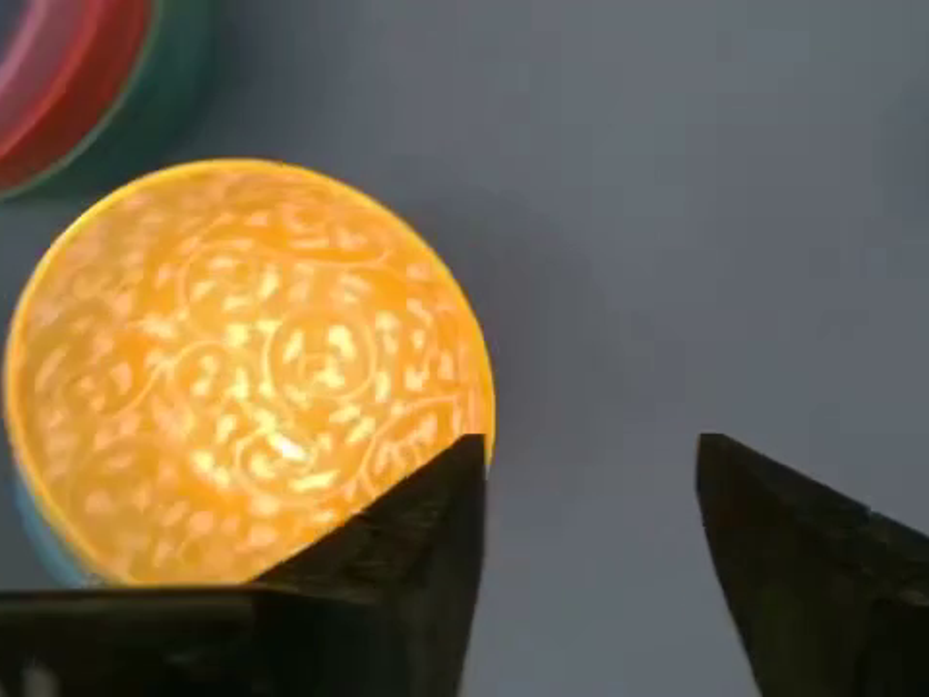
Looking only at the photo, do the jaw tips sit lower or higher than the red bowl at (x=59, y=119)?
Lower.
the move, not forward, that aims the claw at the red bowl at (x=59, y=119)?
Left: 14.5 centimetres; up: 5.8 centimetres.
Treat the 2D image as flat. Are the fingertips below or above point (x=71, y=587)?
Above.
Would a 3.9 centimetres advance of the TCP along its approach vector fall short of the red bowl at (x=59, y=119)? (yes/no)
Yes.
